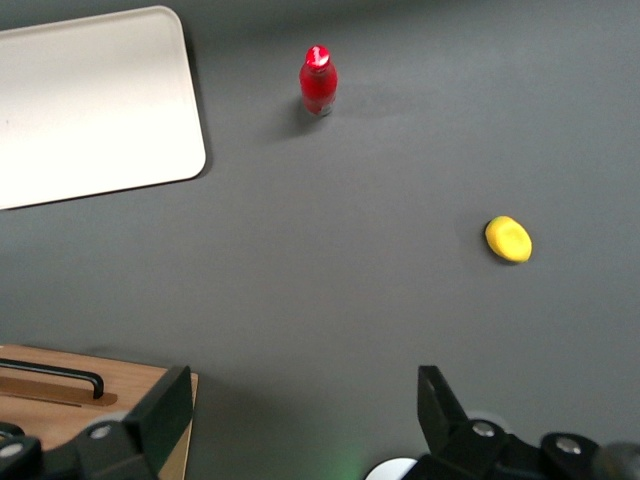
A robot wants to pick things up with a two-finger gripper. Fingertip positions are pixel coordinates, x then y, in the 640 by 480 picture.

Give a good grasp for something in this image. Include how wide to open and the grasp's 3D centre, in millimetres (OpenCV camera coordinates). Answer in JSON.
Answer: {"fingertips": [[483, 257], [527, 227]], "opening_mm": 89, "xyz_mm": [301, 3, 640]}

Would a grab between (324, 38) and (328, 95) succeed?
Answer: Yes

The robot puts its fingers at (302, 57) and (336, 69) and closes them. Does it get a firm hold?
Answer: Yes

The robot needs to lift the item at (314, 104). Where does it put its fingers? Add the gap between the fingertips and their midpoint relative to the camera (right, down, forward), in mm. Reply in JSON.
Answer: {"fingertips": [[288, 64], [347, 73]], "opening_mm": 72, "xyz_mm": [-8, -208, 466]}

